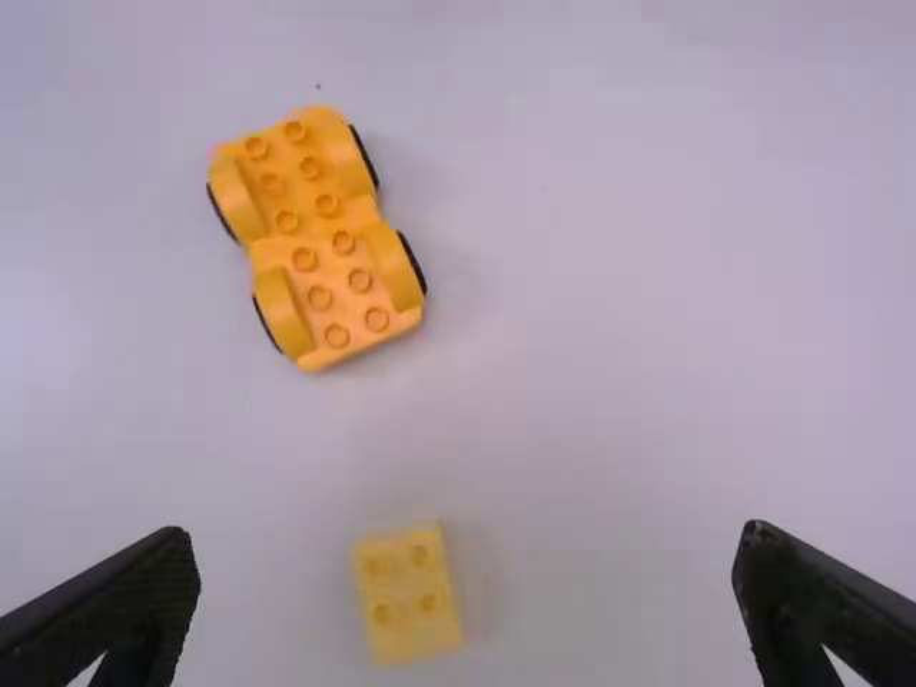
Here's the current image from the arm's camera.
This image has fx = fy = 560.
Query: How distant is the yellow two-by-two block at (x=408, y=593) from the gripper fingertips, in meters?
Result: 0.113 m.
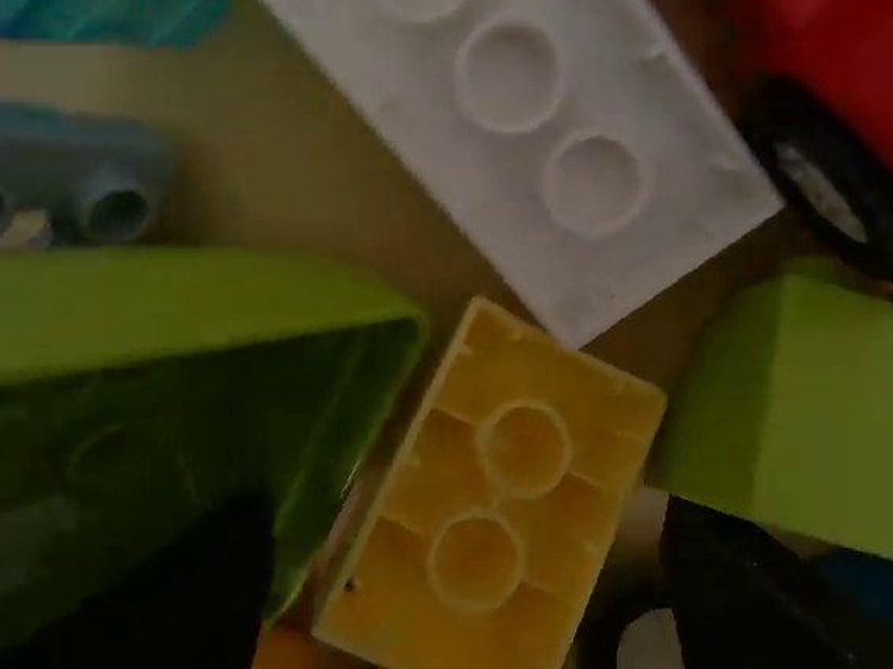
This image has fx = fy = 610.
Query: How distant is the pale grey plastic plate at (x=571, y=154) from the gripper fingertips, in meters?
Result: 0.057 m.
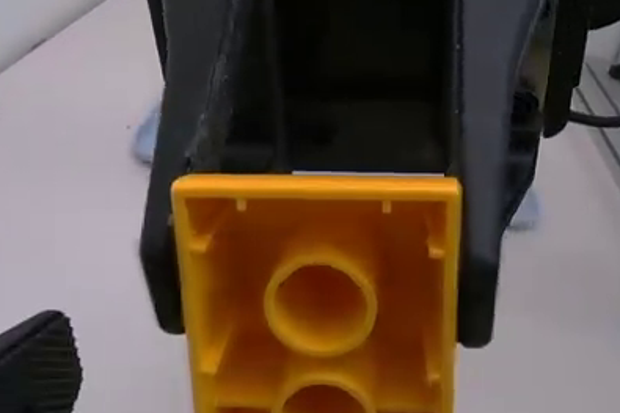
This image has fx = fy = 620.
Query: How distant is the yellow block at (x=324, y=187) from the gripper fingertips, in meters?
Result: 0.042 m.
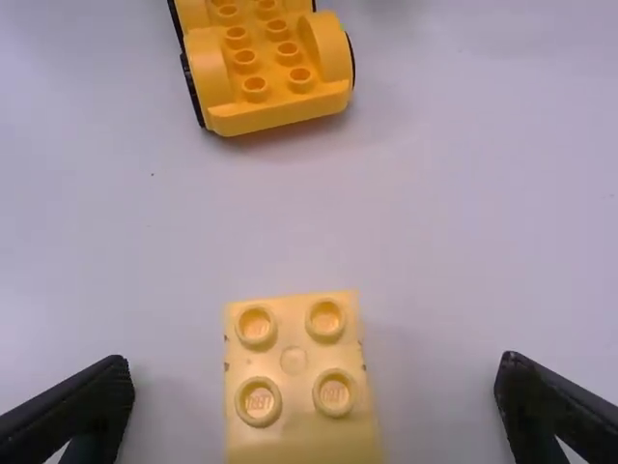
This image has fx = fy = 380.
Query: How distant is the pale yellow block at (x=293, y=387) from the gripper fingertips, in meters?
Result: 0.015 m.
